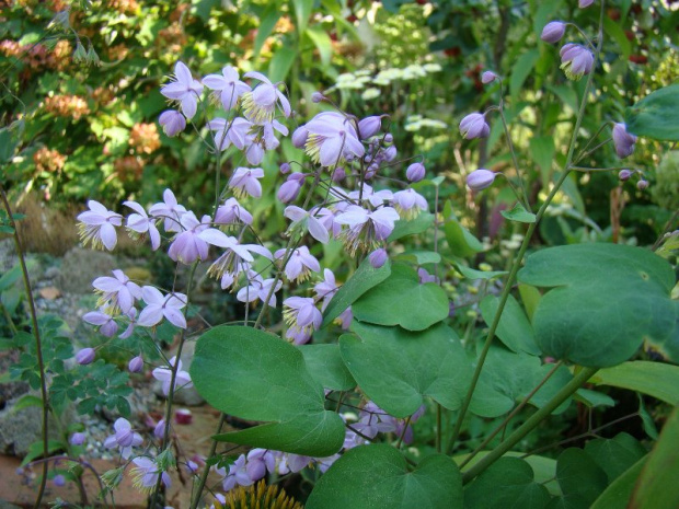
the large green leaf located at (412, 368) depth	52 cm
the green stem located at (530, 424) depth estimate	50 cm
range to the rounded green leaf located at (599, 301)	44 cm
